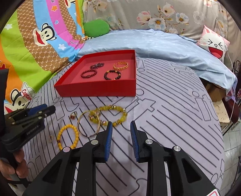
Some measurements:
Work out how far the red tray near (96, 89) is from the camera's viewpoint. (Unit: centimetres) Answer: Roughly 22.2 centimetres.
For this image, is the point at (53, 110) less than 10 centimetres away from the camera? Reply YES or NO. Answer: NO.
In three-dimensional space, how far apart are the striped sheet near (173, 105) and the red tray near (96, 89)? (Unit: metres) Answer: Roughly 0.189 metres.
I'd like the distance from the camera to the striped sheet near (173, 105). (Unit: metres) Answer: Roughly 0.196 metres.
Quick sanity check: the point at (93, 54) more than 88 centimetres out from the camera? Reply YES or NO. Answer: NO.
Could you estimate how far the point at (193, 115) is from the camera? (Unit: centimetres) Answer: Roughly 16.7 centimetres.
